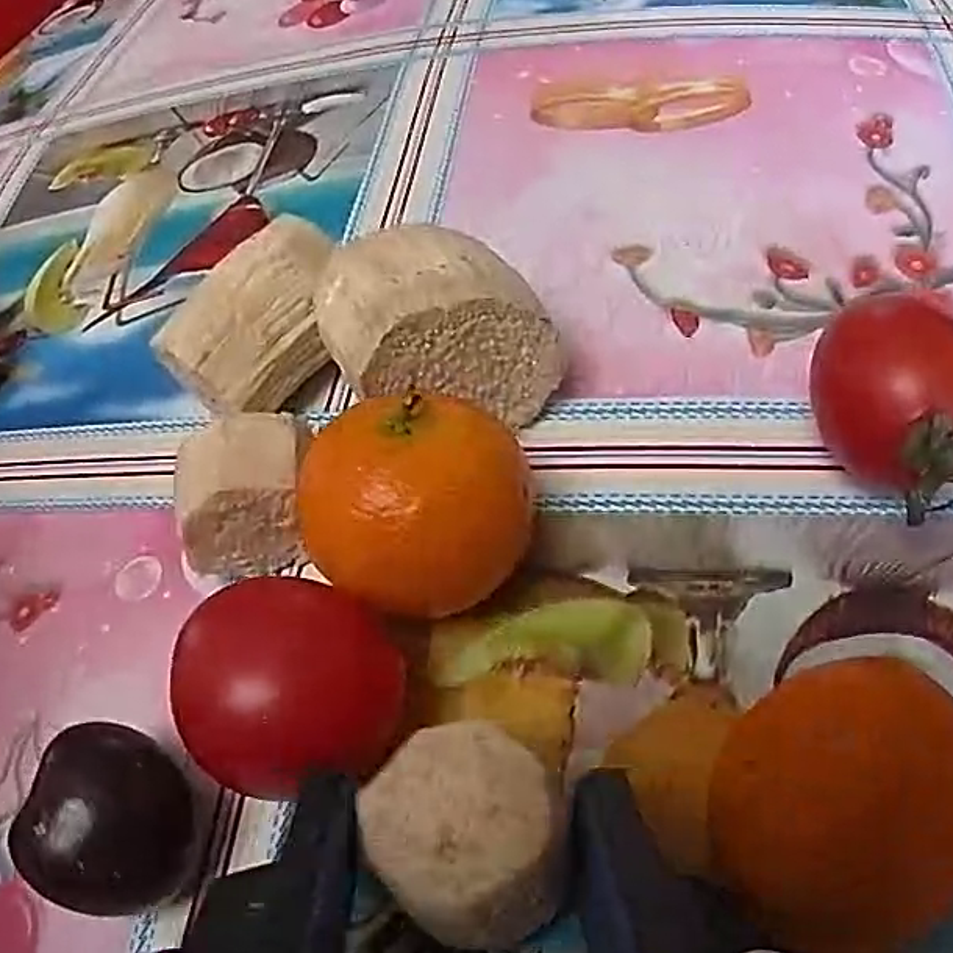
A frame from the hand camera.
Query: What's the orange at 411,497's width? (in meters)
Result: About 0.034 m, judging by the image.
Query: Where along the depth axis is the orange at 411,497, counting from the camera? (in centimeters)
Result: Approximately 13.1 cm.
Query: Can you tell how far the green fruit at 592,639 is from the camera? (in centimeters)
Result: Estimated at 14.3 cm.
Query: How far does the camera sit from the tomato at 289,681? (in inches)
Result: Somewhere near 4.8 in.
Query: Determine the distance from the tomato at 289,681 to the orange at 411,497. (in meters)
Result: Roughly 0.030 m in a straight line.
